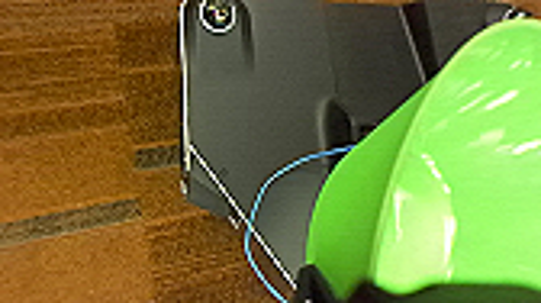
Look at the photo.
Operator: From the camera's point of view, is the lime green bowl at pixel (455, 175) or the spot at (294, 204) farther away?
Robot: spot at (294, 204)
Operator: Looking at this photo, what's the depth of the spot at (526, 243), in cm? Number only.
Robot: 16.3
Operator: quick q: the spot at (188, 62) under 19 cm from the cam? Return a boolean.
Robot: false
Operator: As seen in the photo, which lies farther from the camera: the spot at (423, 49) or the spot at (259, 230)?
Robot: spot at (423, 49)
